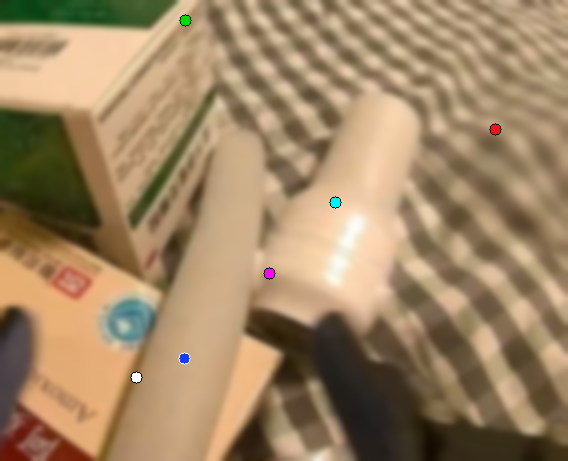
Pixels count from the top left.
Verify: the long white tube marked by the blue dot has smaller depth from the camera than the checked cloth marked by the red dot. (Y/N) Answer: Y
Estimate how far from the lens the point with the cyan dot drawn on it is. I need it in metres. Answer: The camera is 0.15 meters from the point with the cyan dot drawn on it.
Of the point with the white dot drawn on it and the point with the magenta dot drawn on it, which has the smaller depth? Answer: The point with the white dot drawn on it is in front.
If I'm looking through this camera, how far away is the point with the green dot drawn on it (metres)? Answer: Roughly 0.13 meters from the viewpoint.
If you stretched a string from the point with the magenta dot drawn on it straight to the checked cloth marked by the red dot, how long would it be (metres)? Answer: About 0.13 meters.
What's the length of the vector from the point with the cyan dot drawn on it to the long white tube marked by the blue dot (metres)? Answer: Looks like 0.07 meters.
